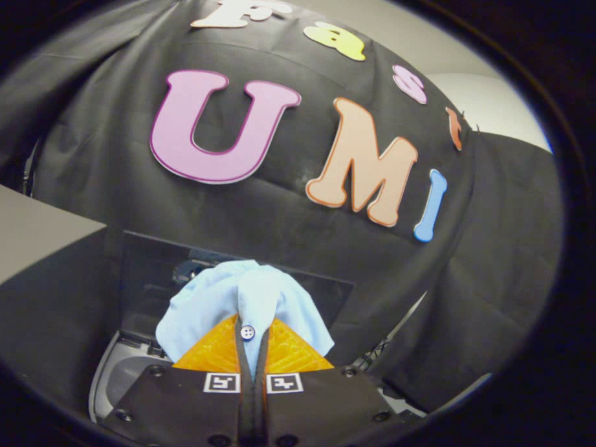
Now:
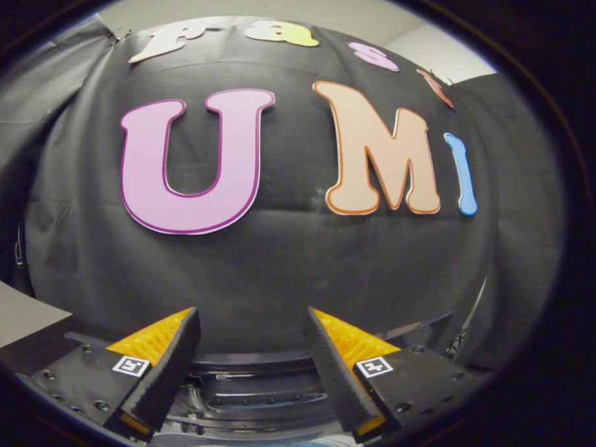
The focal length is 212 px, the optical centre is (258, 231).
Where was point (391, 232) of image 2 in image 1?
[347, 227]
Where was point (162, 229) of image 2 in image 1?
[175, 171]
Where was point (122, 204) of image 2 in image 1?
[148, 143]
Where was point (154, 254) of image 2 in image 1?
[163, 191]
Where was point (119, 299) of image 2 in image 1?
[117, 223]
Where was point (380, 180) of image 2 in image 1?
[352, 186]
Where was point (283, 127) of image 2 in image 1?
[297, 125]
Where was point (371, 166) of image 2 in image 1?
[350, 174]
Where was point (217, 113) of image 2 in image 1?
[251, 98]
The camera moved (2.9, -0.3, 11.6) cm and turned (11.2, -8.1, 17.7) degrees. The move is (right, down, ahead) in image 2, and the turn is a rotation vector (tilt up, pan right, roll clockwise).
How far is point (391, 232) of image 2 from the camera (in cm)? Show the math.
Match in image 1: (347, 227)
Lens distortion: too large to triangulate
Depth ≈ 35.6 cm
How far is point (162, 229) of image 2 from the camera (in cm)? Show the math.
Match in image 1: (175, 171)
Lens distortion: too large to triangulate
Depth ≈ 34.0 cm
